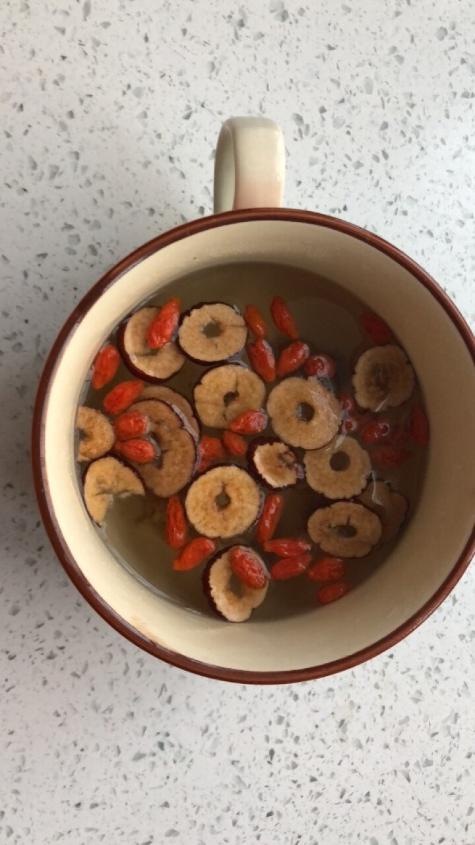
Q1. Is the mug handle at 249,165's width under 0.03m? Yes or no?
A1. yes

Q2. Is the floating fruit slice at 169,449's width under 0.03m? Yes or no?
A2. yes

Q3. The goji berry at 175,523 or the mug handle at 249,165, farther from camera?
A3. the goji berry

Q4. How long is the floating fruit slice at 169,449 from one end to the other?
A4. around 0.024m

Q5. What gripper opening do I need for the goji berry at 175,523?
A5. around 0.005m

